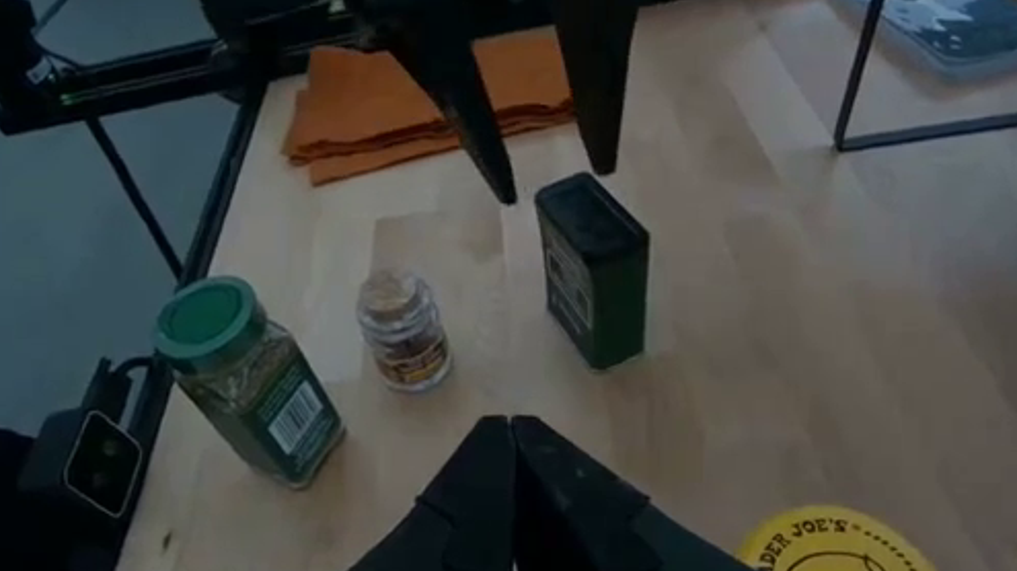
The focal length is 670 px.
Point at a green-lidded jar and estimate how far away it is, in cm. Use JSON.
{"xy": [229, 350], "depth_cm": 26.4}
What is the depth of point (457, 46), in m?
0.204
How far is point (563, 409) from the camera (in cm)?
33.5
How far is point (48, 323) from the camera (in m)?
1.721
